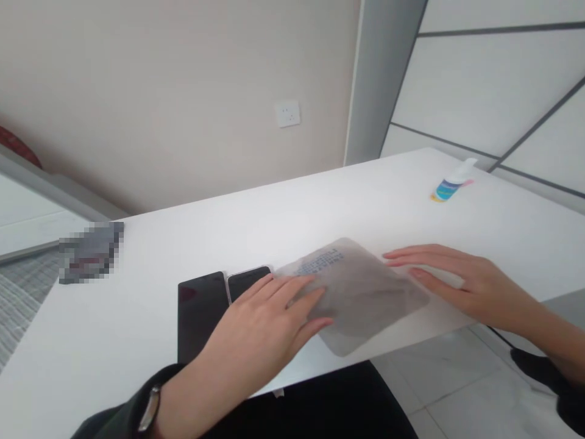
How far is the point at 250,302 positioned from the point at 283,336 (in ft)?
0.17

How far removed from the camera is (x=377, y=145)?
756 millimetres

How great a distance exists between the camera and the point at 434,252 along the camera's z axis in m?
0.22

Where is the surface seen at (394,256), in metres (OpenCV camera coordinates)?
(0.132, 0.065, 0.247)

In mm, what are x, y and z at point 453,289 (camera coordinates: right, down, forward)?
(167, 97, 197)

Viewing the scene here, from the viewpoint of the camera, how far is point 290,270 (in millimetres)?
304

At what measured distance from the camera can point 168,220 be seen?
1.417 ft

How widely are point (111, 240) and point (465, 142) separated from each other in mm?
896

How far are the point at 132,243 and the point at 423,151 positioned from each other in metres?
0.75

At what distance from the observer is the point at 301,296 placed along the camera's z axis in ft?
0.68

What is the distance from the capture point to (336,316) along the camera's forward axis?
0.803 ft

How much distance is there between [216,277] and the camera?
0.30m

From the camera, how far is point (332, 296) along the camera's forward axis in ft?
0.86

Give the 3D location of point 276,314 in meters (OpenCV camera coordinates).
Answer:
(-0.015, 0.119, 0.179)

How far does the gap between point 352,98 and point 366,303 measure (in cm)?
84.5

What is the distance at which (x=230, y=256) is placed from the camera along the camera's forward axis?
0.39m

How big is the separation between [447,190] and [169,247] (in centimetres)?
56.4

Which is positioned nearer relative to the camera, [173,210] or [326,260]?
[326,260]

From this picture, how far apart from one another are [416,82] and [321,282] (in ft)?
2.41
